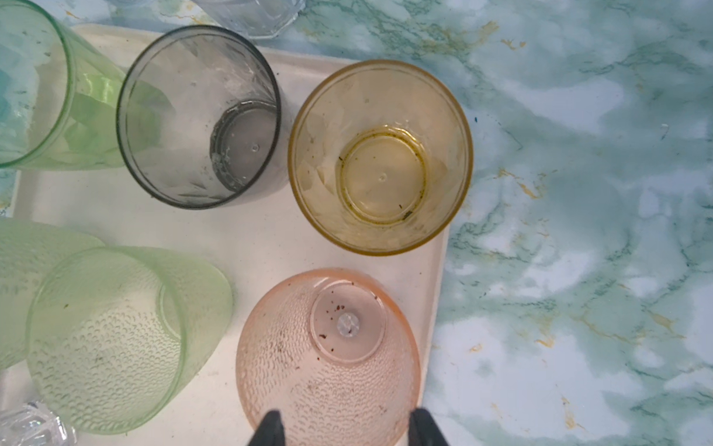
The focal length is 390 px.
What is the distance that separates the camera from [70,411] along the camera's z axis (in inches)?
6.60

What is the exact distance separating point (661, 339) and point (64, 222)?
36.2 cm

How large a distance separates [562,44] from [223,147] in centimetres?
20.6

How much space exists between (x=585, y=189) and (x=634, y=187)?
1.02 inches

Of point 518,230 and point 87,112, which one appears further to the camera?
point 518,230

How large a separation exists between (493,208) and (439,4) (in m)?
0.119

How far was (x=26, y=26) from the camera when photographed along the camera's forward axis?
0.594ft

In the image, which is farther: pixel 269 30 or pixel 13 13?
pixel 269 30

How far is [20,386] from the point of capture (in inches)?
10.00

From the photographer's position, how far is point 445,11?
23.3 centimetres

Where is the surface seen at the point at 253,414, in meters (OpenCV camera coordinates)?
(-0.041, 0.071, 0.159)

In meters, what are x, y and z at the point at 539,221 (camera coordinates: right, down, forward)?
(0.104, -0.002, 0.229)

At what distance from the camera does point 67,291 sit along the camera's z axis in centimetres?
17.0

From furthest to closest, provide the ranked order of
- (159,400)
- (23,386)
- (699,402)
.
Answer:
(23,386), (699,402), (159,400)

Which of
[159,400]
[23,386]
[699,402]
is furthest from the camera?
[23,386]

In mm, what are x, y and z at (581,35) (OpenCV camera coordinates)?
(129, -101, 227)

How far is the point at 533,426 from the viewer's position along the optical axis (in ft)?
0.751

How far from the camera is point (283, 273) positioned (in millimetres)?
238

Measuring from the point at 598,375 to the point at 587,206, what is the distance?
88 millimetres

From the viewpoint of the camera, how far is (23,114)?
0.211 meters

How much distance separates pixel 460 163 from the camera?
0.160m

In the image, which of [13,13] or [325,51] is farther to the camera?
[325,51]

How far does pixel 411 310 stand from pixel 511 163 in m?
0.098
